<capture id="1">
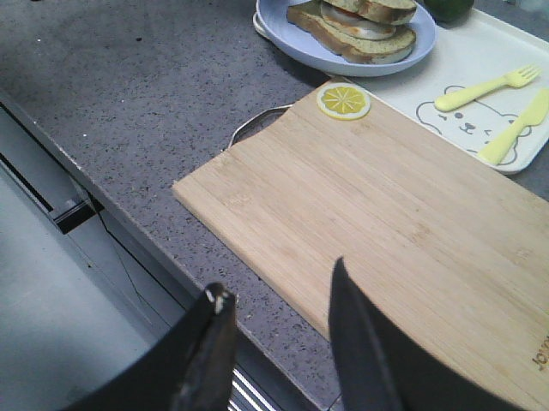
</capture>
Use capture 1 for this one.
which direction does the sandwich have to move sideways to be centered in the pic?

Left.

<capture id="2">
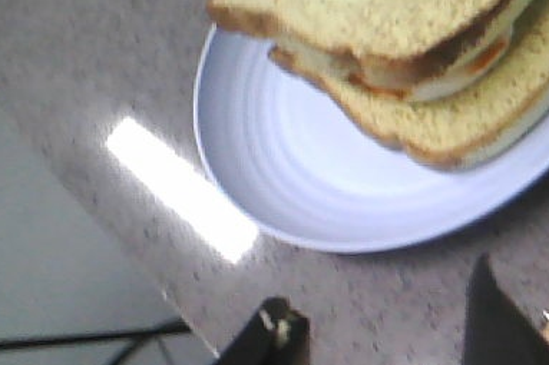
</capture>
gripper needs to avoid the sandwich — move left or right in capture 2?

Left.

